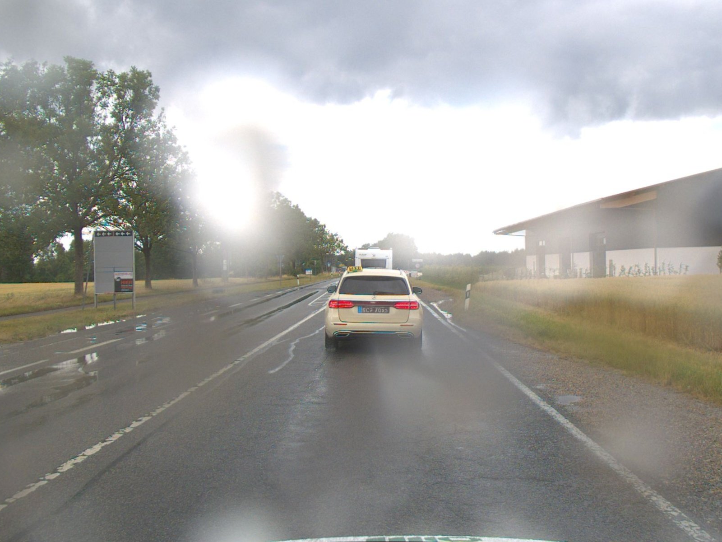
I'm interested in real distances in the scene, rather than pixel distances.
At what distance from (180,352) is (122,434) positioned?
700 centimetres

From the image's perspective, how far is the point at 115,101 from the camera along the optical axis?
149 feet

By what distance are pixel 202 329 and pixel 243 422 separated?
12204 millimetres

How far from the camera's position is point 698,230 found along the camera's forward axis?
2426 inches

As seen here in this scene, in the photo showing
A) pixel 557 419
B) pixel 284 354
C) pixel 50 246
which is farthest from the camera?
pixel 50 246

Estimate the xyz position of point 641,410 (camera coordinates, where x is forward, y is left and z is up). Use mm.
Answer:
(8289, -3230, -1526)

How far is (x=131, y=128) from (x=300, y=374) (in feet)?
120

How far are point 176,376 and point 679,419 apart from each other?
679cm

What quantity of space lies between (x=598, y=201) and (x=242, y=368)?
5560 centimetres

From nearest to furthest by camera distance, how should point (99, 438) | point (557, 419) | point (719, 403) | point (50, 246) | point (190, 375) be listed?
point (99, 438), point (557, 419), point (719, 403), point (190, 375), point (50, 246)

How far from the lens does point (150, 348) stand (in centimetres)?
1495

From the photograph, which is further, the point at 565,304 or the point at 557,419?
the point at 565,304

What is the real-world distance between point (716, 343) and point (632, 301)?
5234mm

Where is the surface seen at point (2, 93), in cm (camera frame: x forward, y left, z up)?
(2833, 1372, 645)

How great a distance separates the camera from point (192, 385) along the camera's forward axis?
9446 millimetres

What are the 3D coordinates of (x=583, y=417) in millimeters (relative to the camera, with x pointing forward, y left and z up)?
(7678, -2368, -1486)

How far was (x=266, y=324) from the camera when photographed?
2022 cm

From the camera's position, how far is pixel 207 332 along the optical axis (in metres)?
18.3

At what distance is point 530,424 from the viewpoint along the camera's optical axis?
23.6ft

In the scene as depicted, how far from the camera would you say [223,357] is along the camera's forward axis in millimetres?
12651

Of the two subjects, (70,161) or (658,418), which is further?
(70,161)

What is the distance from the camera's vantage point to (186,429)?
696 centimetres

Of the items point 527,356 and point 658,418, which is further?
point 527,356
